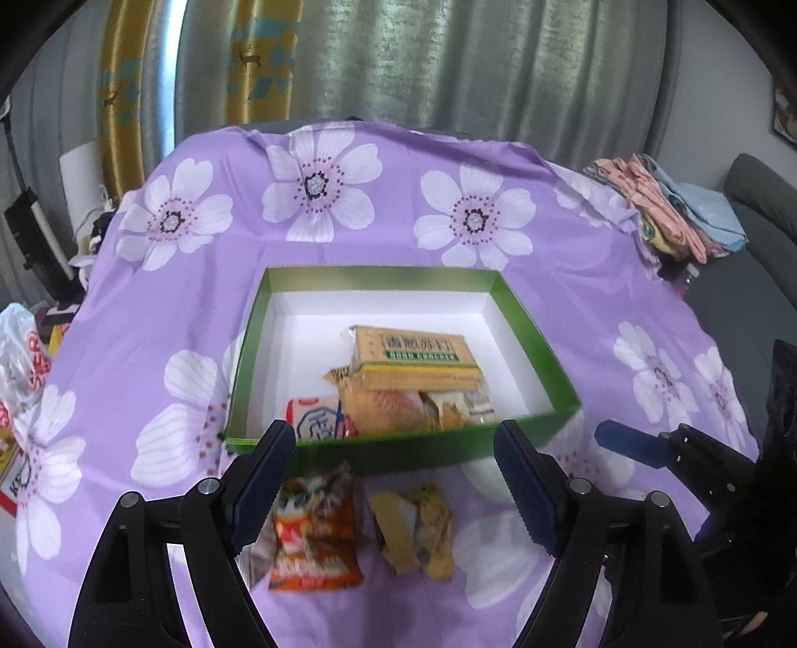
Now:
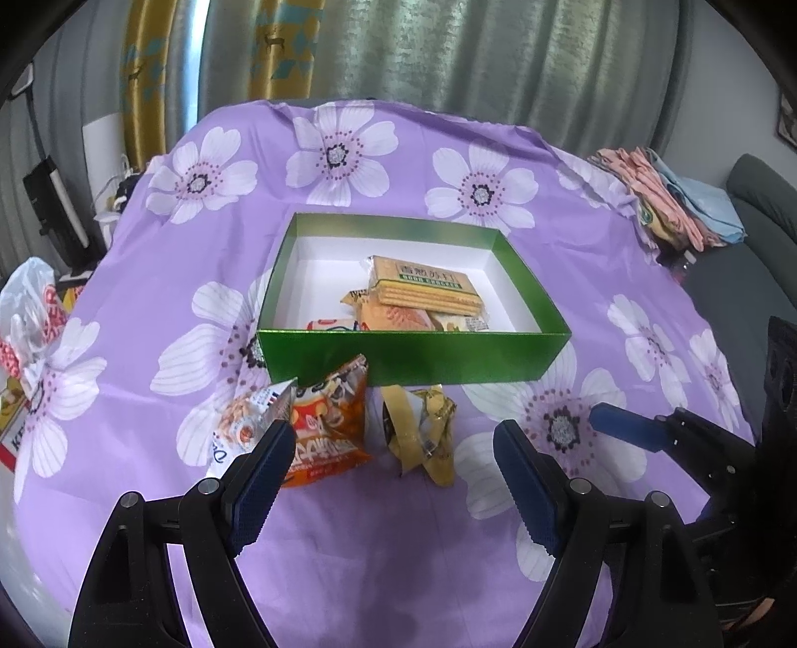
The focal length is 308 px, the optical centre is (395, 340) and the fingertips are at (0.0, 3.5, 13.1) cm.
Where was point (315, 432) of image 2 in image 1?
[302, 549]
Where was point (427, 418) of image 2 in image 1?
[421, 527]
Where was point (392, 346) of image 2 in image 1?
[381, 447]
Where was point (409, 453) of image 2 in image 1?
[403, 558]
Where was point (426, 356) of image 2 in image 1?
[420, 451]
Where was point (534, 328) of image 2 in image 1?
[540, 395]
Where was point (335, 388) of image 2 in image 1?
[319, 502]
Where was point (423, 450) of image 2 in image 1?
[418, 556]
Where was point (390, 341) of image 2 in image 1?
[378, 444]
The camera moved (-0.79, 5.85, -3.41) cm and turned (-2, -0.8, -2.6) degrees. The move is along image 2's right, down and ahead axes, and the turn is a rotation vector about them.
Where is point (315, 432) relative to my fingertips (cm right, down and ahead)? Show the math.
Same point in image 1: (302, 549)
Lens distortion: too large to triangulate
Depth by eye ≈ 18.0 cm
Right of the camera ≈ -5.0 cm
Down from the camera ≈ 5.7 cm
From the fingertips = (right, down, depth) − fingertips = (-5.0, 5.7, 18.0) − (0.0, 3.5, 13.1) = (-5.0, 2.2, 4.9) cm
If I closed now, would that point be between the fingertips? no
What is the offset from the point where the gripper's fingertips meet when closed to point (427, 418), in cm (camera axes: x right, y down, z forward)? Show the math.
Same point in image 1: (421, 527)
Lens distortion: too large to triangulate
Depth by eye ≈ 20.2 cm
Right of the camera = (x − centre x) × depth / focal length = (427 − 395) × 20.2 / 308 = 2.1 cm
Down from the camera = (y − centre y) × depth / focal length = (418 − 340) × 20.2 / 308 = 5.1 cm
From the fingertips = (right, down, depth) − fingertips = (2.1, 5.1, 20.2) − (0.0, 3.5, 13.1) = (2.1, 1.6, 7.1) cm
If I closed now, would that point be between the fingertips? no
